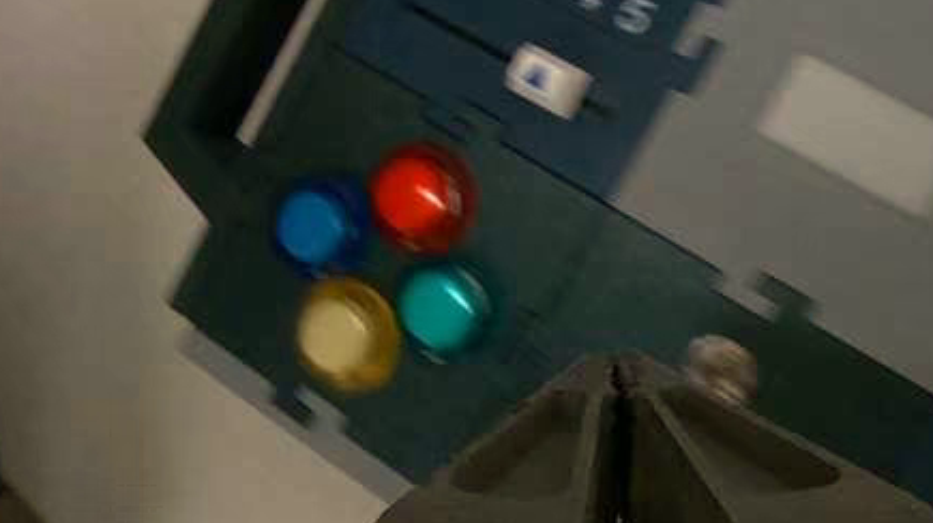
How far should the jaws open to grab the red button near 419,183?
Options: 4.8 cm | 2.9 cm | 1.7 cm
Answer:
2.9 cm
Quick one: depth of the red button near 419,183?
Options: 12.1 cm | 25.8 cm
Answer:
25.8 cm
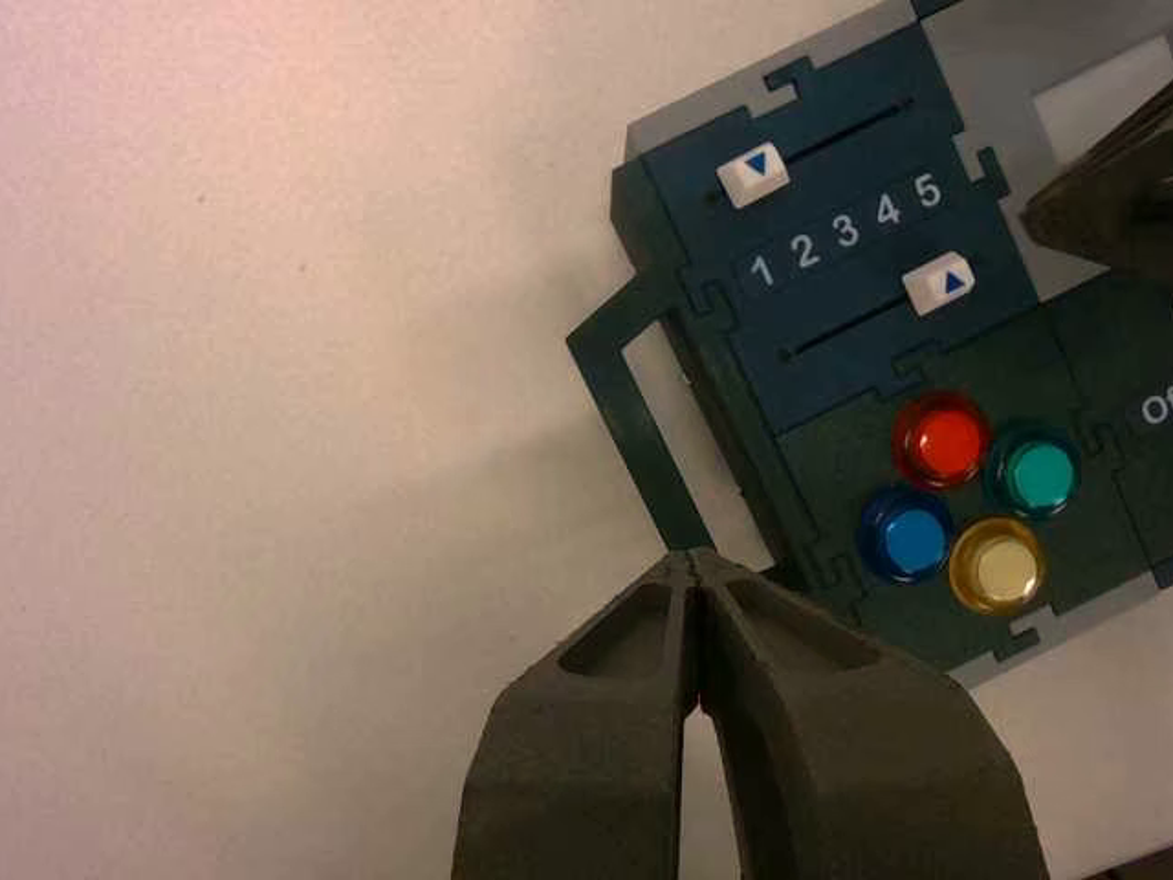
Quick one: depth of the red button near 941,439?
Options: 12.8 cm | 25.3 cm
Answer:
25.3 cm
